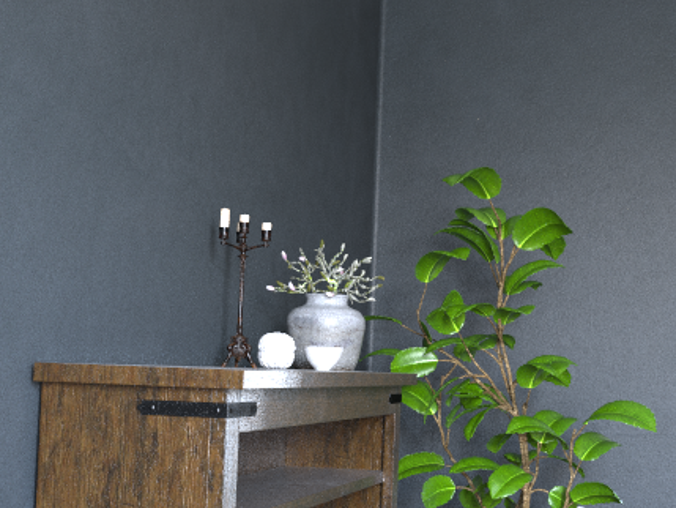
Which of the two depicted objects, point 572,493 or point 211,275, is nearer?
point 211,275

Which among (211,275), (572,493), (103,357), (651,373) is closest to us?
(103,357)

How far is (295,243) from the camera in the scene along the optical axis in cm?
492

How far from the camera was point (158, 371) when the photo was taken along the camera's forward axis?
9.40ft

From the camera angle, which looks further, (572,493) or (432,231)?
(432,231)

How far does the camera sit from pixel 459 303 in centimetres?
478

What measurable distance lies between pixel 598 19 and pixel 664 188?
784 mm

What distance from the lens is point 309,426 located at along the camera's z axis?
4682 mm

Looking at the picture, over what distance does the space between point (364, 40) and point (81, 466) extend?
10.9 ft

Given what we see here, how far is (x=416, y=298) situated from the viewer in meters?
6.05

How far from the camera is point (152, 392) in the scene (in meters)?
2.91

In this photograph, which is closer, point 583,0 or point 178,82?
point 178,82

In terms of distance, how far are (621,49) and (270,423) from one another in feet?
10.9

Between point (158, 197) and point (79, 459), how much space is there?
36.1 inches

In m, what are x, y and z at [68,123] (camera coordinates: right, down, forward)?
(-0.59, -0.28, 3.12)

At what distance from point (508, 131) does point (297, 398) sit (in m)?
2.90

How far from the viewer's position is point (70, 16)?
312 cm

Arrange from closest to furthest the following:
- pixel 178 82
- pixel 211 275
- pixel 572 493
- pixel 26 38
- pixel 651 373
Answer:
pixel 26 38 → pixel 178 82 → pixel 211 275 → pixel 572 493 → pixel 651 373

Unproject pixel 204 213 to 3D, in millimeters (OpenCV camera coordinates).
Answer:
(-376, -112, 3989)

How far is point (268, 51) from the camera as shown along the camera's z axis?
15.0 ft

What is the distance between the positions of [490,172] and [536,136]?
1.18 metres

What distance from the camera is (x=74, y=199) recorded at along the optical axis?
3.16 meters

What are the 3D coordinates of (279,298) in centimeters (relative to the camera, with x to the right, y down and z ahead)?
(-19, 15, 474)
